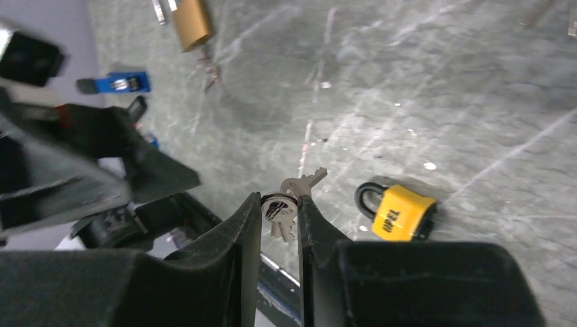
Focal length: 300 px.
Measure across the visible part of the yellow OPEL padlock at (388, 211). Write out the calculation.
Real size ≈ 6.2 cm
Edges: (359, 209), (431, 216)
Size in the image = sqrt((431 - 359)^2 + (216 - 209)^2) = 72 px
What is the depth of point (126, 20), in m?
0.452
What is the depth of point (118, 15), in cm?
46.4
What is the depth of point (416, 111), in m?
0.224
